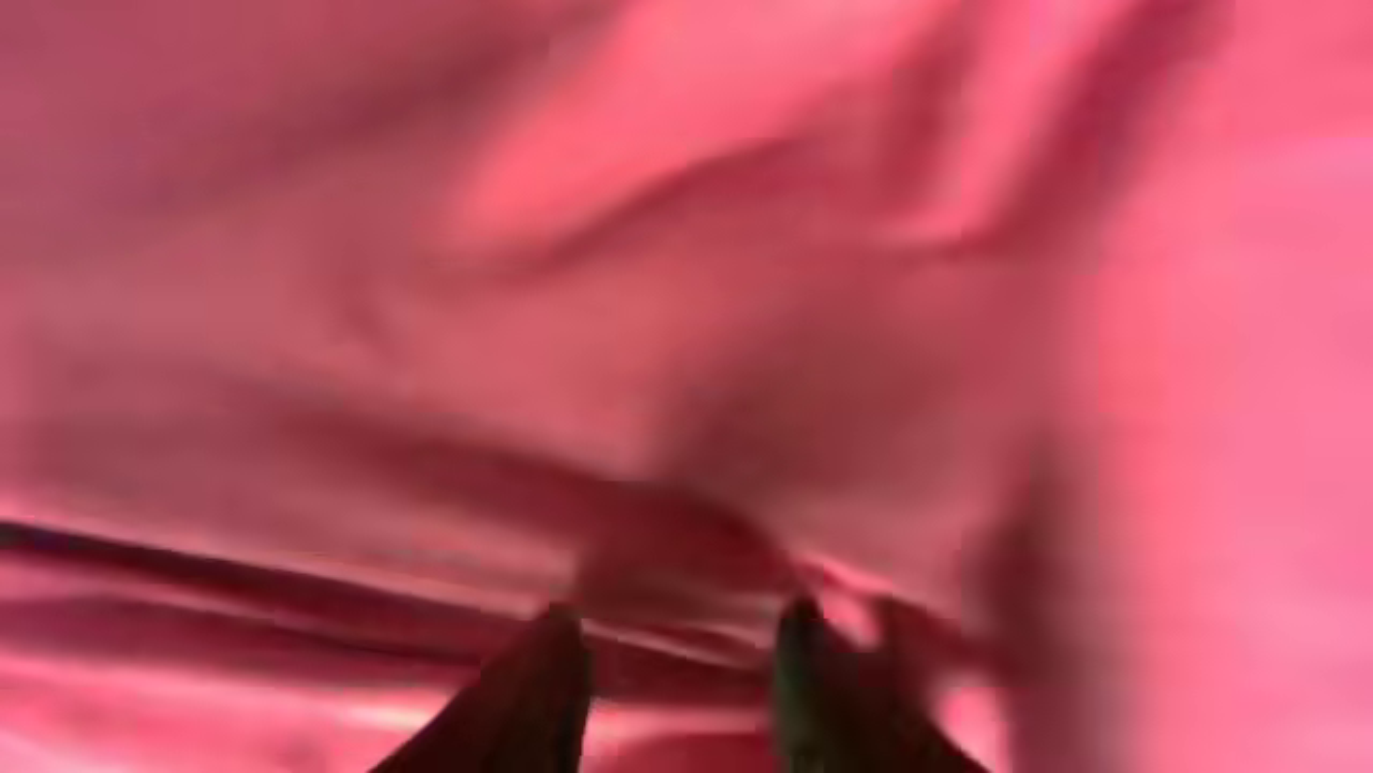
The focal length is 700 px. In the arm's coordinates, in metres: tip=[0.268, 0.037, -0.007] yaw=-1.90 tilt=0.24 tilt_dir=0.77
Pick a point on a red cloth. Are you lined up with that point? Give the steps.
Red cloth: pixel (646, 308)
Spot straight below the gripper: (684, 624)
Offset right in the picture: about -0.004 m
Offset up in the picture: about 0.046 m
Picture right, in the arm's axes = (cos(yaw), sin(yaw)) = (cos(-1.90), sin(-1.90)) = (-0.323, -0.946)
Picture up, in the arm's axes = (-sin(yaw), cos(yaw)) = (0.946, -0.323)
Move = offset right * picture right + offset up * picture up = -0.004 * (-0.323, -0.946) + 0.046 * (0.946, -0.323) = (0.045, -0.011) m
New position = tip + move = (0.268, 0.037) + (0.045, -0.011) = (0.313, 0.026) m
Length of the move = sqrt(0.045^2 + (-0.011)^2) = 0.046 m
Lined up (within 0.02 m)? 0.046 >= 0.02, so no
